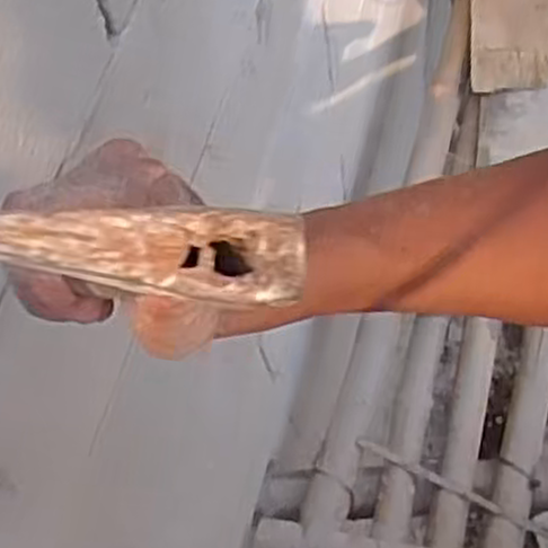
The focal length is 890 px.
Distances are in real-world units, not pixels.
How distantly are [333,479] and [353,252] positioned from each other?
3.287 feet

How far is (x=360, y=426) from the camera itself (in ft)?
4.410

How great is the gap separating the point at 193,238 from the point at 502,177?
0.248m

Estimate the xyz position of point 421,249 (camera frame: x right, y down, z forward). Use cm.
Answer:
(6.5, -1.1, 38.9)

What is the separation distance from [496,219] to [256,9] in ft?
1.349

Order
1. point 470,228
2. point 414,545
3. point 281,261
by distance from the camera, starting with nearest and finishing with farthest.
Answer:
point 281,261 < point 470,228 < point 414,545

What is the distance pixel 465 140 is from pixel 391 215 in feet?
3.592

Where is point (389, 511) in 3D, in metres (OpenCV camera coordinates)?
(0.163, 0.321, 1.261)

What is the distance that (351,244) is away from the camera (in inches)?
15.15

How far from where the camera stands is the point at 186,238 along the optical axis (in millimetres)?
192

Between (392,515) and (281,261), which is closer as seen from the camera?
(281,261)

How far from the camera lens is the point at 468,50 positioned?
4.853ft

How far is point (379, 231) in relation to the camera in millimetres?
393

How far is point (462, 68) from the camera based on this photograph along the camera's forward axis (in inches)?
58.65

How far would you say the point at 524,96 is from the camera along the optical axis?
145.2cm

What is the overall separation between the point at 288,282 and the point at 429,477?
3.673ft

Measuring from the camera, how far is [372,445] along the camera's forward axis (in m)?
1.272

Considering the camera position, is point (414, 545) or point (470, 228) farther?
point (414, 545)

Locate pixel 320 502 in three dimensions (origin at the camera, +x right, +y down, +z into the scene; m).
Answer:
(0.073, 0.322, 1.333)

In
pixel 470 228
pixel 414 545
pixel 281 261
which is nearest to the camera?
pixel 281 261

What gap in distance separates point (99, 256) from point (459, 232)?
0.237 m

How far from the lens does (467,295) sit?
0.405m
